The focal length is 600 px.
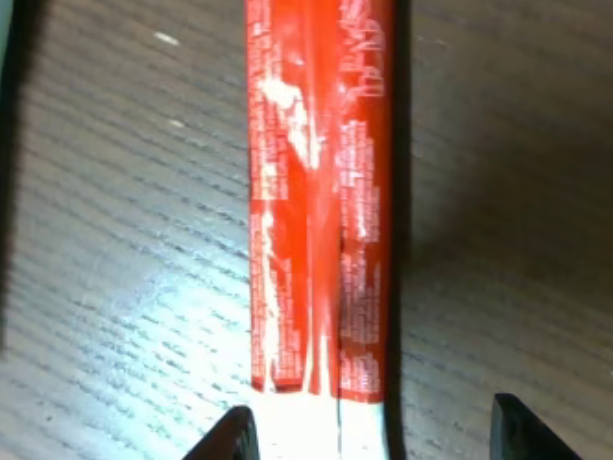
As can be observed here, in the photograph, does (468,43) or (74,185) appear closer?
(468,43)

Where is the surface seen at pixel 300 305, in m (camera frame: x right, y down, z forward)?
(-0.001, 0.015, 0.120)

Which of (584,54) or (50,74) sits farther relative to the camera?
(50,74)

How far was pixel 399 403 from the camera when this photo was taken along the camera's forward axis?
13.0 cm

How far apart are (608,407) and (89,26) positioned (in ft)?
0.450

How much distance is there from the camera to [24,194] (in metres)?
0.142

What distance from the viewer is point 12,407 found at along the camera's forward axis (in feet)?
0.496

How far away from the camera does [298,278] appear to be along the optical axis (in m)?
0.119

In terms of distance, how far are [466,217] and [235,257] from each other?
0.051 m

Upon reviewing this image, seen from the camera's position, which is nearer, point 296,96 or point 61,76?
point 296,96

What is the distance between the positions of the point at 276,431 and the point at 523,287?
0.197 feet

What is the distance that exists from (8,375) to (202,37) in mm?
93

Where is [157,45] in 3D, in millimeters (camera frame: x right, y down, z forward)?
(-31, -39, 130)

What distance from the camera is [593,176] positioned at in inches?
4.53

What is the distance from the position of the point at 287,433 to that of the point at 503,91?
8.3 centimetres

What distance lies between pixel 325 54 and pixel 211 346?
69 mm

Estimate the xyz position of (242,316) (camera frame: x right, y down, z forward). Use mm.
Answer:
(-14, 19, 135)

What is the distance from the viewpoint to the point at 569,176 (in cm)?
11.6

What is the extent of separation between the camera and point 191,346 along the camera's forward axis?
5.47 inches

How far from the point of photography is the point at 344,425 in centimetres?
12.4

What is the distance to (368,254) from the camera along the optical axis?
0.116m
